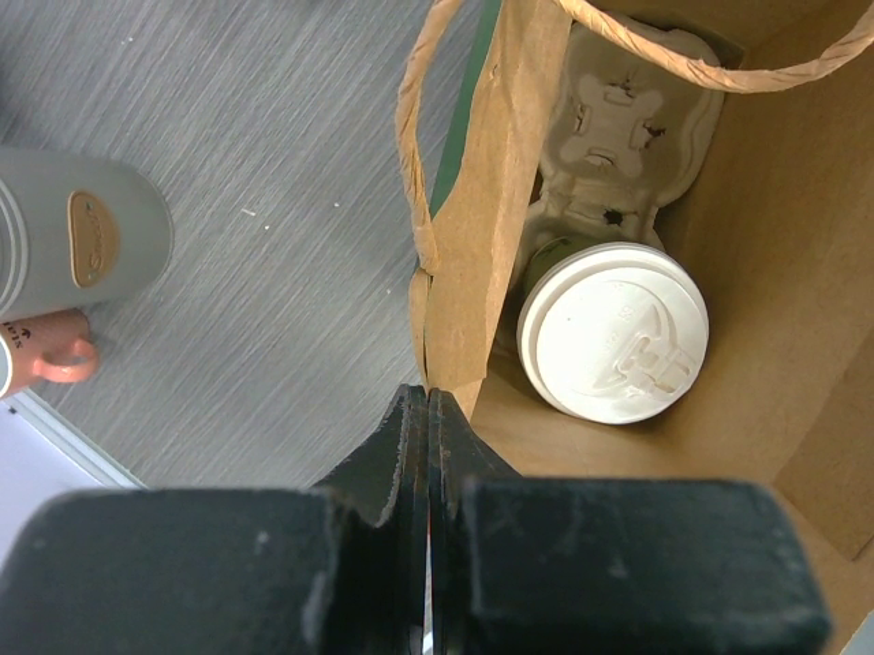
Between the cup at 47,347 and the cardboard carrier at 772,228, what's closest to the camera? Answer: The cardboard carrier
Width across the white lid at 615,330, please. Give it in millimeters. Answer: Roughly 88 mm
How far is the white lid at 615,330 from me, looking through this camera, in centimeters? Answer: Roughly 24.9 cm
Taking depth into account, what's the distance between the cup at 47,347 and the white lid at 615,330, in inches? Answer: Roughly 14.9 in
